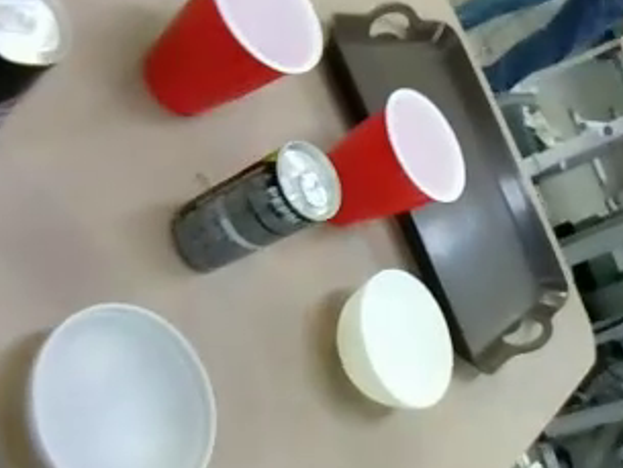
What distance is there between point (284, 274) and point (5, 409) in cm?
29.9

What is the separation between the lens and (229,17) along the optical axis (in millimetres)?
501

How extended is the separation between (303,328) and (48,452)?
294 millimetres

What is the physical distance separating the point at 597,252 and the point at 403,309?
2234 millimetres

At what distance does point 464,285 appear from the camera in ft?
2.644

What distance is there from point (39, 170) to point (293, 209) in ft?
0.554

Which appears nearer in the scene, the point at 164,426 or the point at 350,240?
the point at 164,426

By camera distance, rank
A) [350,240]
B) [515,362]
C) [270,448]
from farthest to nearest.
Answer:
[515,362] → [350,240] → [270,448]

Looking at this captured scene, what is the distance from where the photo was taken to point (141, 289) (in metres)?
0.505

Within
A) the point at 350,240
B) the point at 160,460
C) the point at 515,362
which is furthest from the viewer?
the point at 515,362

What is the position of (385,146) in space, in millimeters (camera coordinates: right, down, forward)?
(60, -72, 605)

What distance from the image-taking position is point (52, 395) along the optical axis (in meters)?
0.407

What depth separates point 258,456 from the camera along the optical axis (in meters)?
0.543

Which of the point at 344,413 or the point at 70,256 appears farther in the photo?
the point at 344,413

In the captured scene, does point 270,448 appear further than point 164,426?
Yes

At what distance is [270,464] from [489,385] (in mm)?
397

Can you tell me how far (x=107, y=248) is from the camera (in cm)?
49.2

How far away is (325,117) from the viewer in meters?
0.777

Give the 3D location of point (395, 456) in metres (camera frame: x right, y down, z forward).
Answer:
(0.078, 0.214, 0.686)

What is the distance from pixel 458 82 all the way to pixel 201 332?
556 millimetres

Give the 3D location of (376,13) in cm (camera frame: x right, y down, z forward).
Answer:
(7.3, -25.4, 82.6)

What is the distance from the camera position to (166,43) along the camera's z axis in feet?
1.775

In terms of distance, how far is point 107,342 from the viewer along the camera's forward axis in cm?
44.5
